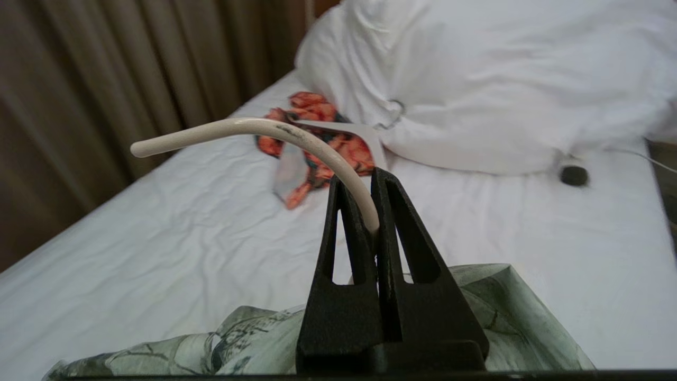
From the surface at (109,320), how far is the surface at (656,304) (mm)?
My estimate is 910 millimeters.
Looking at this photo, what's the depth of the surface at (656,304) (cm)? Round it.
Looks like 54 centimeters.
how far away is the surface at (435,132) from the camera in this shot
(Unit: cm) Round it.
Looks like 78 centimeters.
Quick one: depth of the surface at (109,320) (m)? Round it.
Around 0.59 meters.
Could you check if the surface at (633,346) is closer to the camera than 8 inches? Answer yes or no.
No.
